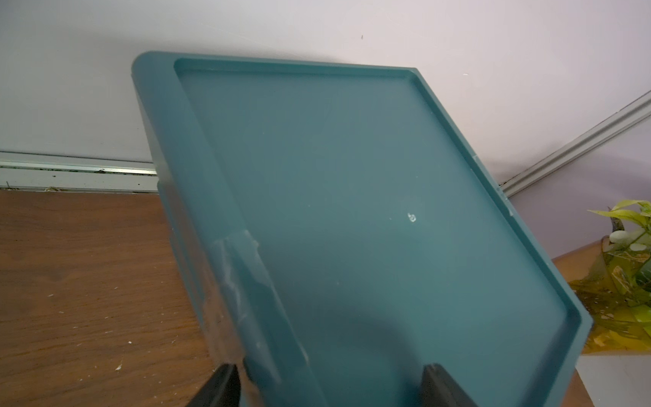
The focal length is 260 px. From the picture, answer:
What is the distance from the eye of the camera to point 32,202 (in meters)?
0.258

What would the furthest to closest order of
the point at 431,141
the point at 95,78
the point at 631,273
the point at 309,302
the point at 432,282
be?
the point at 631,273 > the point at 95,78 > the point at 431,141 > the point at 432,282 > the point at 309,302

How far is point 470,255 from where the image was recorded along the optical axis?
0.143 metres

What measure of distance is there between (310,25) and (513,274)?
243 mm

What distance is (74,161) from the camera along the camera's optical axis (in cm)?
29.0

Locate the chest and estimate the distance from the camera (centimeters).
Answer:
(367, 214), 12.6 centimeters

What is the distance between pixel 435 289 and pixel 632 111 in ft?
1.993

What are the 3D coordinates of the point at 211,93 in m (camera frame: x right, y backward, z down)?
(-0.052, -0.123, -0.047)

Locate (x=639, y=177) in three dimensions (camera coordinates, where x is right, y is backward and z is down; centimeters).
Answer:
(55.2, -42.9, -4.4)

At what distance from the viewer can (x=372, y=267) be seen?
0.368ft

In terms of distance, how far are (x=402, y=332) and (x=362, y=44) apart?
0.828 feet

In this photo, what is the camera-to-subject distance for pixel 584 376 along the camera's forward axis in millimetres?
454

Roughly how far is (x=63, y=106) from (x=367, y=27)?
11.25 inches

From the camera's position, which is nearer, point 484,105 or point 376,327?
point 376,327

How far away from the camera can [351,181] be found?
5.18 inches

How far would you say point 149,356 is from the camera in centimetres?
23.5

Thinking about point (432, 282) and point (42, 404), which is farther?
point (42, 404)

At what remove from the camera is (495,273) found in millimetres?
144
